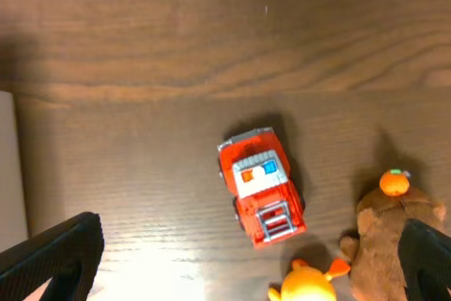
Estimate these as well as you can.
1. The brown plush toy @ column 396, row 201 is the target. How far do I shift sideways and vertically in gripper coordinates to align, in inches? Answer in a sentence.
The alignment correction needed for the brown plush toy @ column 396, row 201 in the gripper frame is 5.1 in right and 3.9 in down.
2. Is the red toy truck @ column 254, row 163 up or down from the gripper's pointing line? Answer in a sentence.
To aim directly at the red toy truck @ column 254, row 163, the end effector must shift, in its own frame, down.
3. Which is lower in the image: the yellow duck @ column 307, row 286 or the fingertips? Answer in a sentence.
The yellow duck @ column 307, row 286 is lower in the image.
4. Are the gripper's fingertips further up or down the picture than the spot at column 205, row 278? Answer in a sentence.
The gripper's fingertips are further up in the picture.
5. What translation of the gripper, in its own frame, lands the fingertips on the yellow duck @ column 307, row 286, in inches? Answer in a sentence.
The fingertips will meet the yellow duck @ column 307, row 286 after a gripper-frame move of 2.1 in right, 6.8 in down and 4.8 in forward.
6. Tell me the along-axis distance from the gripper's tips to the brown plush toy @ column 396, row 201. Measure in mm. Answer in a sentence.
The along-axis distance from the fingertips to the brown plush toy @ column 396, row 201 works out to 146 mm.
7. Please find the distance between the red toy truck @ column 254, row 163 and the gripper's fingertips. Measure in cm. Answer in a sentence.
Measured at the fingertips, my distance to the red toy truck @ column 254, row 163 is 15.3 cm.
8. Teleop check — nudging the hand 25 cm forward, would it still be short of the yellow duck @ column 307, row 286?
no
